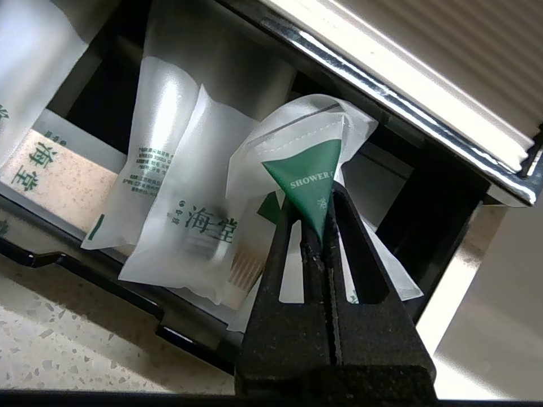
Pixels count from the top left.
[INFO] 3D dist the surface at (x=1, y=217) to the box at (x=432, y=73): 150 millimetres
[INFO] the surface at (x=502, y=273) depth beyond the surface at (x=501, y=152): 216 millimetres
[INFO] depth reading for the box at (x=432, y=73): 114 millimetres
